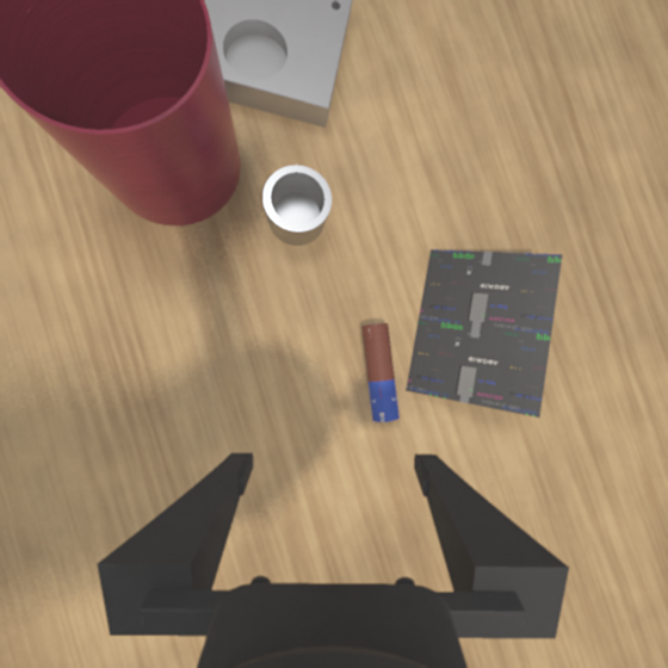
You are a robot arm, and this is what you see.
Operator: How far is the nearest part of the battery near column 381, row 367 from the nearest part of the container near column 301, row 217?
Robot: 2.7 inches
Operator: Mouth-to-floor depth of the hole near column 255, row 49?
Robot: 0.5 inches
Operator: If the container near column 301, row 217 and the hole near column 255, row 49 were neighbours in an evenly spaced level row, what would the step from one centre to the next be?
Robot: 4.3 inches
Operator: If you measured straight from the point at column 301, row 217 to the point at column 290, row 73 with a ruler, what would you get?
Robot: 3.7 inches
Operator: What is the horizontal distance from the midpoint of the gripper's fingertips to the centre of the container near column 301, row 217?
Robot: 5.7 inches
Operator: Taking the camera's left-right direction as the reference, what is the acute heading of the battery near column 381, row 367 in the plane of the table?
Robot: 84 degrees
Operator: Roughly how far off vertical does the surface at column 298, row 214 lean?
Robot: 90 degrees
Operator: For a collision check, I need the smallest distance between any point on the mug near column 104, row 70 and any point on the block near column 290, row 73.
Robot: 0.3 inches
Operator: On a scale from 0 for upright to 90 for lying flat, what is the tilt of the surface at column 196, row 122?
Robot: 0 degrees
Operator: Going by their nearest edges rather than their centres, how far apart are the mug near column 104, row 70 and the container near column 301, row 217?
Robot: 1.0 inches
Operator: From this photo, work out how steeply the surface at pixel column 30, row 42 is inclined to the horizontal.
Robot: 90 degrees
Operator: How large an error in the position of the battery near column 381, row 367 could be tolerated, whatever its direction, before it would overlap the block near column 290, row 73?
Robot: 5.8 inches
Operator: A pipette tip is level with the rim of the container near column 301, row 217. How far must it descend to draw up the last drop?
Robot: 1.1 inches
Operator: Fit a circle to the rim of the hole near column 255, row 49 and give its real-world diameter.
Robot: 1.7 inches
